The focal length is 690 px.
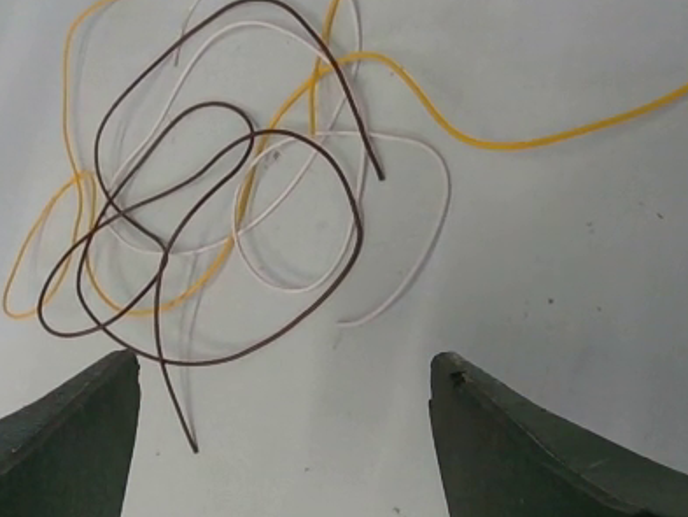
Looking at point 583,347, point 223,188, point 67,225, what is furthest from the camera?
point 67,225

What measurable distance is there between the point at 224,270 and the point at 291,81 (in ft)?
0.275

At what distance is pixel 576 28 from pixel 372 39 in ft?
0.249

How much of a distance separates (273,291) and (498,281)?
3.66 inches

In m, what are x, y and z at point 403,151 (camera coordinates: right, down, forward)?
(0.021, -0.038, 0.252)

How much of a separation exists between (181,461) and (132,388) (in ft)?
0.558

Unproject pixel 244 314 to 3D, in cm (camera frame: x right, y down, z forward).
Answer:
(-4.2, 2.4, 28.5)

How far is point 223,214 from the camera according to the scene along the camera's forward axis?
29.7 cm

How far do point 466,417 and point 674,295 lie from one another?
10.7 centimetres

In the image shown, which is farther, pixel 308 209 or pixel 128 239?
pixel 128 239

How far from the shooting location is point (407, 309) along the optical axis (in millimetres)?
244

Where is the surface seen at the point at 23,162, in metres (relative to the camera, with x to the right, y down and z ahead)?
(-0.189, -0.057, 0.392)

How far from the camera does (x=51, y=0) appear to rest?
39.5 centimetres

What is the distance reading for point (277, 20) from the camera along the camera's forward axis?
294mm

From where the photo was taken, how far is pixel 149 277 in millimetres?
320

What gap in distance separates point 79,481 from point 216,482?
0.624ft

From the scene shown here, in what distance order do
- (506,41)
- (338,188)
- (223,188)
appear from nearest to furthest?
(506,41) → (338,188) → (223,188)

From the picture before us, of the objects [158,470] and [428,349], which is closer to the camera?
[428,349]

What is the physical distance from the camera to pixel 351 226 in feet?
0.854

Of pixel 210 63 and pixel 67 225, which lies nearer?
pixel 210 63

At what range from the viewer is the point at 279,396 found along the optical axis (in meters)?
0.270

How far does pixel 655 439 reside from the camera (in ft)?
0.644

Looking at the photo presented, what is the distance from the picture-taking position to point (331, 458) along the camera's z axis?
253 mm
